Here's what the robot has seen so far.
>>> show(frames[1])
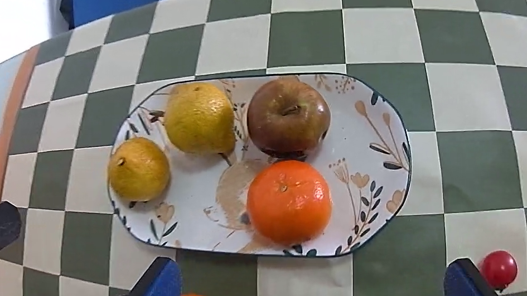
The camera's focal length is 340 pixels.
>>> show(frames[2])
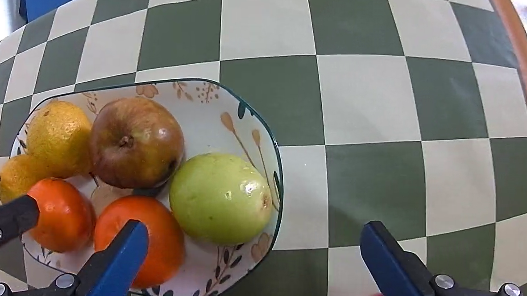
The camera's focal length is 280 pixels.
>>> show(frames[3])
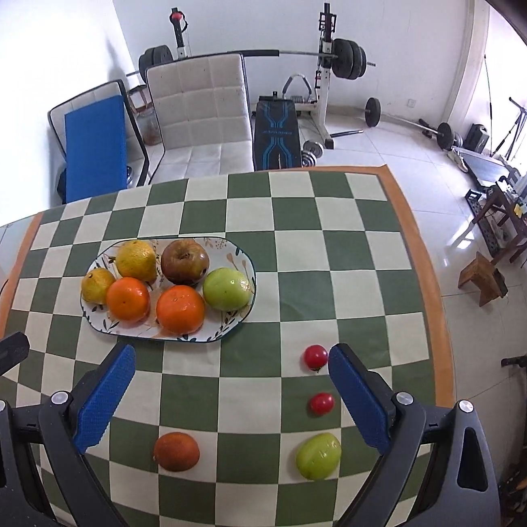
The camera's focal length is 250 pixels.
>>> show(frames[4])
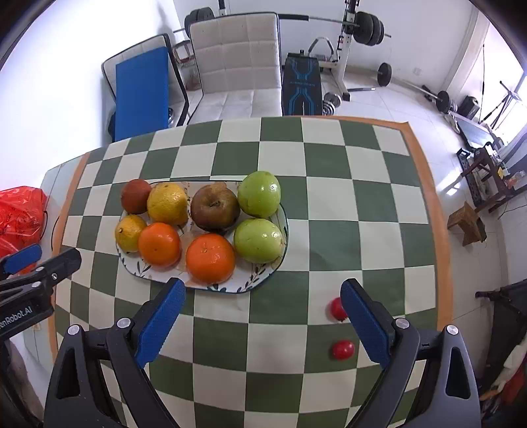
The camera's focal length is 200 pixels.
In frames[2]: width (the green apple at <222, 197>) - 0.06 m
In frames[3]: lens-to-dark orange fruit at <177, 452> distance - 0.22 m
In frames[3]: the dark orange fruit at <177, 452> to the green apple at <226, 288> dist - 0.20 m
